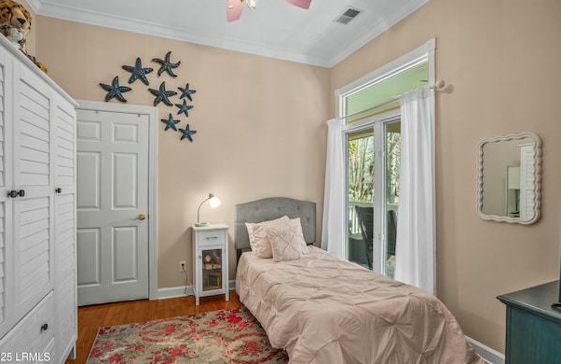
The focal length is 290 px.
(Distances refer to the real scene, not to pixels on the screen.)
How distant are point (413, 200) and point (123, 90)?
314 cm

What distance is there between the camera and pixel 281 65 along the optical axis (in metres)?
3.91

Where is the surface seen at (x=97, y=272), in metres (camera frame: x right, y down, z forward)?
(-1.94, 0.95, 3.10)

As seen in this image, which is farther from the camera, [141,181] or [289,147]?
[289,147]

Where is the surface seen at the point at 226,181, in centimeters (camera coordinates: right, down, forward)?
(-66, -1, 360)

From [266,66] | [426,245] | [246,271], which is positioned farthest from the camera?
[266,66]

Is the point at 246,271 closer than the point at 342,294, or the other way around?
the point at 342,294

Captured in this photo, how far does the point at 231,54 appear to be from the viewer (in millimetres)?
3634

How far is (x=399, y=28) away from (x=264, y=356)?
10.5 feet

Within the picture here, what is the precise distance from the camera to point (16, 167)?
1.41 m

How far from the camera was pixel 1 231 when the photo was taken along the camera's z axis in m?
1.32

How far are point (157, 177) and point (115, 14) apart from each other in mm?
1753

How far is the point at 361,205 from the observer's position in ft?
11.9

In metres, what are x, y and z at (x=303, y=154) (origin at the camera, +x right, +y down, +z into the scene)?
(0.31, -0.38, 4.03)

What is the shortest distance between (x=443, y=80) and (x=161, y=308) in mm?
3433

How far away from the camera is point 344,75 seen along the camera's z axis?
12.7 ft

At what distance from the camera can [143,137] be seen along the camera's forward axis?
3.25 metres

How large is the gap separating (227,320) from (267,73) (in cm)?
293

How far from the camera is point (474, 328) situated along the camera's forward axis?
7.37 feet

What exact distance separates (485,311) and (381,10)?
2797mm

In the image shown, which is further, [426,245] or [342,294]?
[426,245]

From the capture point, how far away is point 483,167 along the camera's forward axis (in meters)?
2.20

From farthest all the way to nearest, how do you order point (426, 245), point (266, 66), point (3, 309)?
1. point (266, 66)
2. point (426, 245)
3. point (3, 309)
